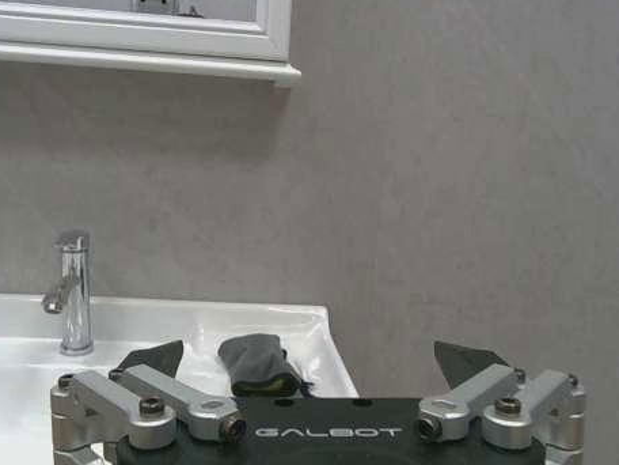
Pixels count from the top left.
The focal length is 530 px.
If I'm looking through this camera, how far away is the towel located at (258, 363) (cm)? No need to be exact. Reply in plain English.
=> 72 centimetres, roughly.
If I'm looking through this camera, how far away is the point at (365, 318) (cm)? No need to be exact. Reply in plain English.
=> 93 centimetres, roughly.
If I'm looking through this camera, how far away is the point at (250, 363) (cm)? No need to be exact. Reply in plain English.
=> 73 centimetres, roughly.
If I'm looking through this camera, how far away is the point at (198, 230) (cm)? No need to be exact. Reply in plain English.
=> 86 centimetres, roughly.
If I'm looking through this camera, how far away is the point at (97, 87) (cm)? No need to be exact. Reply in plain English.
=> 79 centimetres, roughly.
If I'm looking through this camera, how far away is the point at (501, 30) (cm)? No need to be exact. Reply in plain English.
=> 87 centimetres, roughly.
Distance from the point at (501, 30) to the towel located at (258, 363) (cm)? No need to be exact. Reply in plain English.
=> Estimated: 65 centimetres.
